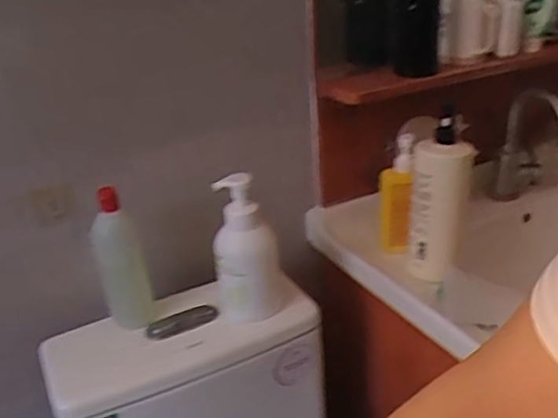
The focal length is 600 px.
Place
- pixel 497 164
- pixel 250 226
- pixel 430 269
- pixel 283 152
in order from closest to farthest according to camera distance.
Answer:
pixel 250 226
pixel 430 269
pixel 283 152
pixel 497 164

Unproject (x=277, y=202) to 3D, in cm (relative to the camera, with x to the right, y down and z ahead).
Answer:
(-0.4, -1.2, 109.5)

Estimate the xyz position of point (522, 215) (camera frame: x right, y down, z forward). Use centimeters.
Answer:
(47.3, 1.3, 116.4)

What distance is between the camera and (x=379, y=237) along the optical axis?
1038mm

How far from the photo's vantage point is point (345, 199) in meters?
1.08

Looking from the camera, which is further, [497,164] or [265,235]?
[497,164]

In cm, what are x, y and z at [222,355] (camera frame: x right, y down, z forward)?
(-7.8, 20.1, 82.0)

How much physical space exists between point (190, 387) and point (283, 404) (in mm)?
173

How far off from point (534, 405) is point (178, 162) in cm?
65.9

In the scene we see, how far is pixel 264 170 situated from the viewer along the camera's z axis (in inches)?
40.48

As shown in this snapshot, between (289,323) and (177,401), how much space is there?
7.51 inches

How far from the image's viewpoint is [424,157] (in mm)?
872

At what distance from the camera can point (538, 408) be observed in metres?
0.33

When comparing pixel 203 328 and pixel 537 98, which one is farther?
pixel 537 98

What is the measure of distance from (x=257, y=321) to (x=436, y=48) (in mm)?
522

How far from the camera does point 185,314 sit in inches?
34.69

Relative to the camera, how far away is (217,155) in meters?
0.93

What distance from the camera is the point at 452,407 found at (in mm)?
371

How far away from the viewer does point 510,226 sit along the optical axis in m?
1.16

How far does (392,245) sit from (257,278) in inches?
11.29

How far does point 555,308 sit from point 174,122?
0.69 metres

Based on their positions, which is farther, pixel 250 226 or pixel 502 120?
pixel 502 120

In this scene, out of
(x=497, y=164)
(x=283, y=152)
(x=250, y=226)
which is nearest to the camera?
(x=250, y=226)
